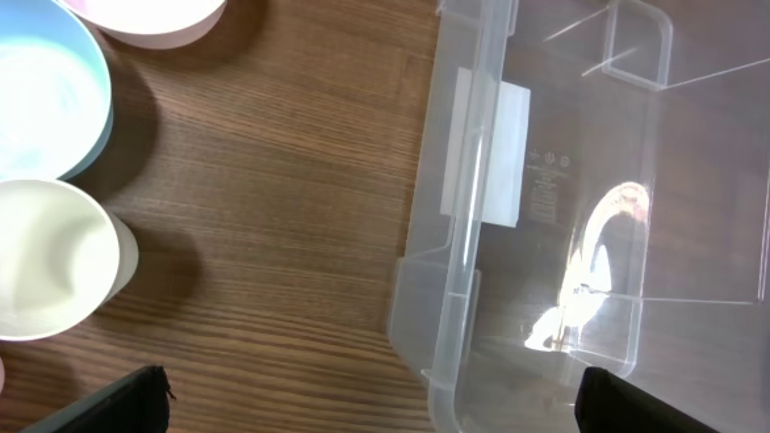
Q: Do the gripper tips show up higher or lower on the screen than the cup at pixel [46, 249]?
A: lower
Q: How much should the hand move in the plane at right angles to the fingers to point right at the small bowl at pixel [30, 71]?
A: 22 centimetres to the left, then 5 centimetres up
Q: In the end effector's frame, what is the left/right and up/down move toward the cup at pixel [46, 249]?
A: 20 centimetres to the left, then 5 centimetres down
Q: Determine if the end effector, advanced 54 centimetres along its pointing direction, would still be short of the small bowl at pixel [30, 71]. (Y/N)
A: N
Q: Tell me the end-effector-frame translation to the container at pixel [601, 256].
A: 20 centimetres to the right, then 11 centimetres down, then 27 centimetres forward
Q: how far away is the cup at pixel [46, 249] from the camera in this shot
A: 26 centimetres
